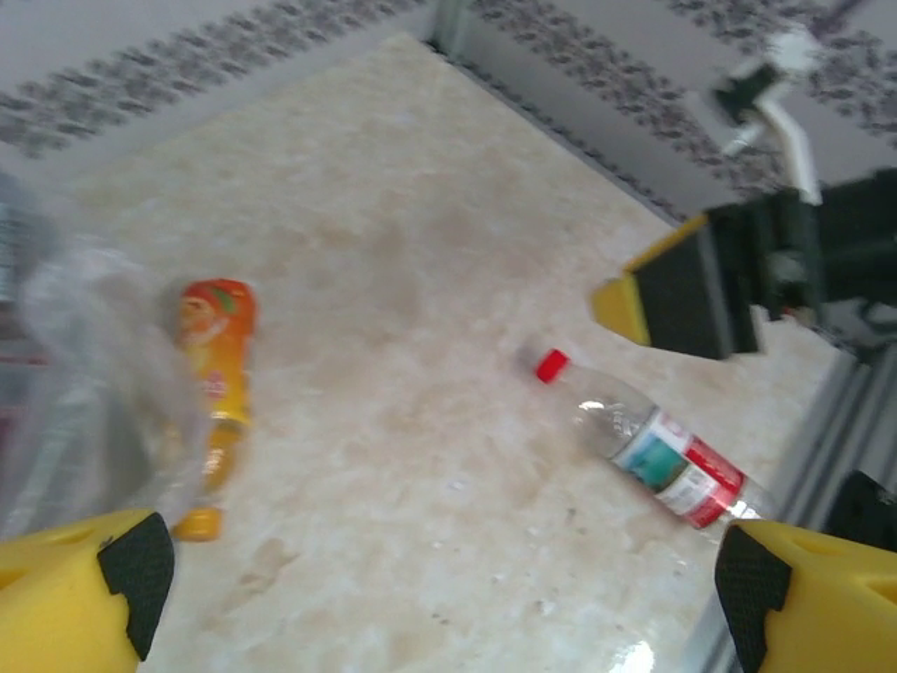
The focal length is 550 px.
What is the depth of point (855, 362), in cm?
64.7
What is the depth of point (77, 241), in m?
0.187
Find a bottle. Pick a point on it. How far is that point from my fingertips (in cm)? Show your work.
Where the fingertips would meet: pixel (443, 542), depth ≈ 9.4 cm
Bottle: pixel (621, 426), depth ≈ 46.8 cm
Ahead = object depth - fingertip depth = 46.8 - 9.4 = 37.4 cm
Right of the fingertips ≈ 15.4 cm
Down from the fingertips ≈ 3.9 cm
Distance = √(ahead² + right² + down²) = √(37.4² + 15.4² + 3.9²) = 40.6 cm
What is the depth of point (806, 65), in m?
0.239
